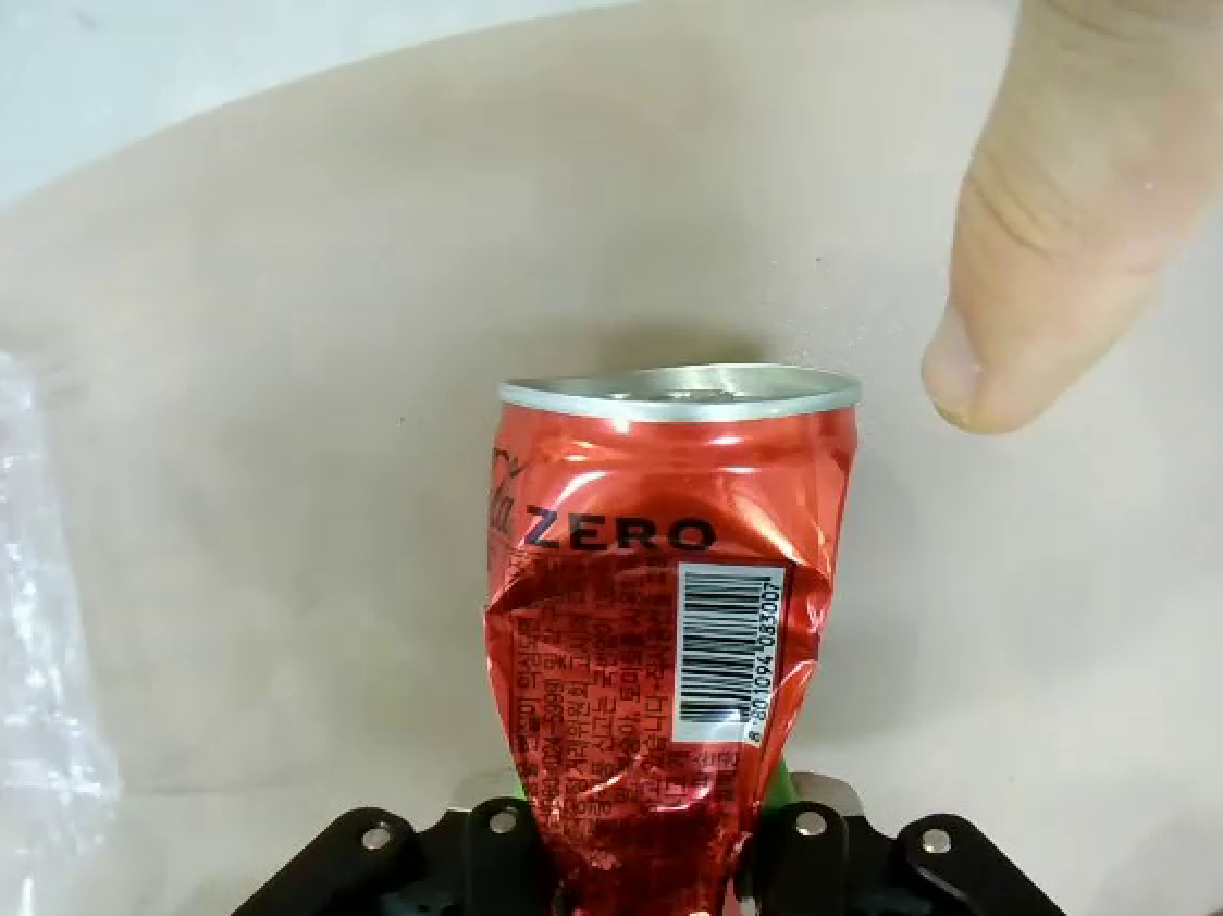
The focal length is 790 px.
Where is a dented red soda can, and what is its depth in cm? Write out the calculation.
Location: (662, 629)
Endpoints: (486, 657), (804, 696)
Apparent size = √((804 − 486)² + (696 − 657)²) = 320 px
True size ≈ 4.1 cm
Distance from the camera = focal length × true size ÷ apparent size = 790 × 4.1 ÷ 320 = 10.1 cm
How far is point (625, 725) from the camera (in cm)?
9.6
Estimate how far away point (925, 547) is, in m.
0.145
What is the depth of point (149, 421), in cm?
13.8
